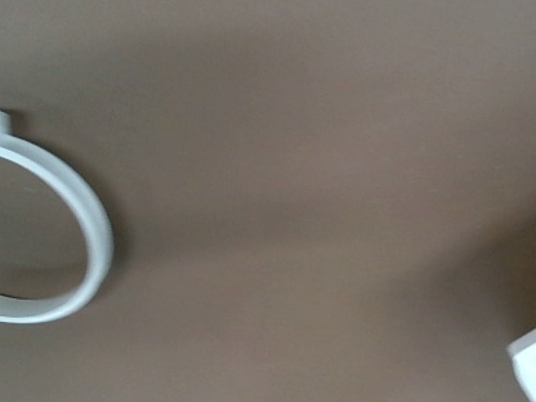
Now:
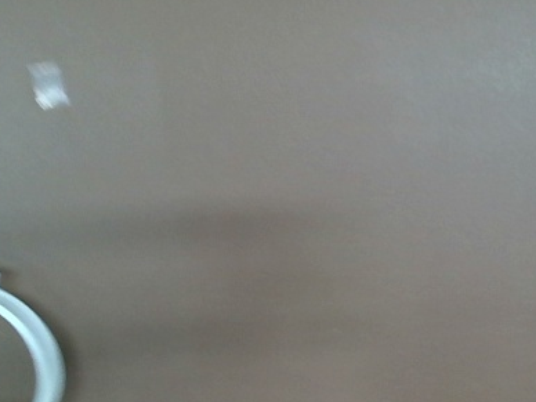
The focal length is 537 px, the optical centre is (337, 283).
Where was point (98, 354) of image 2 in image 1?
[146, 202]
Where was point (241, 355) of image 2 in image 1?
[309, 187]
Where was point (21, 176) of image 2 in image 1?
out of view
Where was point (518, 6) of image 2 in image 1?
out of view
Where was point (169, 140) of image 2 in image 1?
out of view
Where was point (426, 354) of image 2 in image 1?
[524, 165]
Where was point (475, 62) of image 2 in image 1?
out of view
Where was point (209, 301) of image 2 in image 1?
[266, 126]
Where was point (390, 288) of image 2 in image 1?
[484, 86]
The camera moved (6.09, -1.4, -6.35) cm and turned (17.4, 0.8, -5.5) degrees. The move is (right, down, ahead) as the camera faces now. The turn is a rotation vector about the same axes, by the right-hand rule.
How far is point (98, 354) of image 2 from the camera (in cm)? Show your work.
Match in image 1: (146, 202)
Lens distortion: small
With the camera's turn undone = (146, 202) rotated by (-17.4, -0.8, 5.5) degrees = (139, 348)
Disparity in x = 139 - 98 = 41 px
Pixels from centre = 139 - 337 = -198 px
Depth = (focal length × move right - pixels from centre × move ahead) / disparity = (537 × 6.09 - (-198) × (-6.35)) / 41 = (3270.33 - 1257.3) / 41 = 2013.03 / 41 = 49.1 cm
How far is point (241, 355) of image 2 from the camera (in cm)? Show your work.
Match in image 1: (309, 187)
Lens distortion: small
With the camera's turn undone = (309, 187) rotated by (-17.4, -0.8, 5.5) degrees = (303, 349)
Disparity in x = 303 - 241 = 62 px
Pixels from centre = 303 - 337 = -34 px
Depth = (focal length × move right - pixels from centre × move ahead) / disparity = (537 × 6.09 - (-34) × (-6.35)) / 62 = (3270.33 - 215.9) / 62 = 3054.43 / 62 = 49.3 cm
